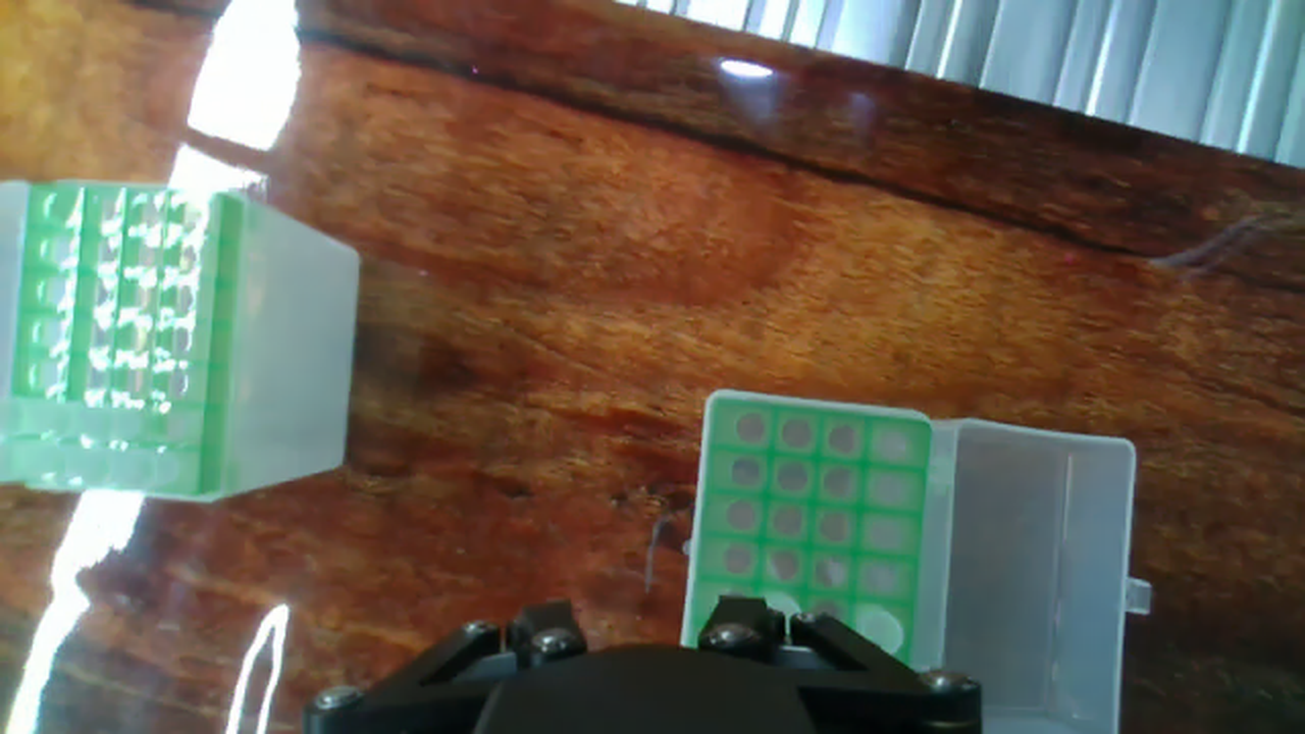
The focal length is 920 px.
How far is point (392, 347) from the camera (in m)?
0.498
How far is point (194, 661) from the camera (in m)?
0.497
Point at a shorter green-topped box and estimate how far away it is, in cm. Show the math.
Pixel: (178, 296)
Edge pixels: (165, 495), (181, 190)
Span in the image = sqrt((181 - 165)**2 + (495 - 190)**2) = 305 px
Physical span ~ 12.0 cm
Distance = focal length * physical span / span in the image = 920 * 12.0 / 305 = 36.2 cm
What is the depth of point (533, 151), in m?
0.499
